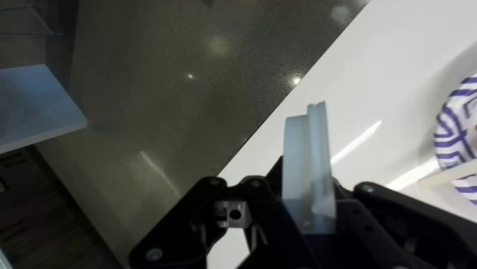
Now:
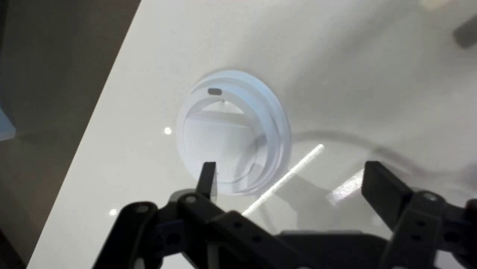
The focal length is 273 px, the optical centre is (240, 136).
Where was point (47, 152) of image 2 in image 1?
[114, 140]
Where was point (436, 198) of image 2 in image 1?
on the gripper
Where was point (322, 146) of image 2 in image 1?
hidden
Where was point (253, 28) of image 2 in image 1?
[335, 147]
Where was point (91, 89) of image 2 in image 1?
[152, 89]
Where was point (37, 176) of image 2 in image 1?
[105, 160]
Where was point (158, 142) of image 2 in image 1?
hidden
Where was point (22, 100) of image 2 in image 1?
[91, 96]
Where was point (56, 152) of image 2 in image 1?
[121, 141]
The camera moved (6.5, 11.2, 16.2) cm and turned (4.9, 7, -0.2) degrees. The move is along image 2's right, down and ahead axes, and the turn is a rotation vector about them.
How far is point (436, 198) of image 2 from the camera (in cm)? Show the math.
Same point in image 1: it moves with the camera, so can't triangulate
Depth ~ 11.5 cm
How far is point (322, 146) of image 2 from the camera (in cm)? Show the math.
Same point in image 1: hidden, so can't triangulate
Depth ~ 17.7 cm
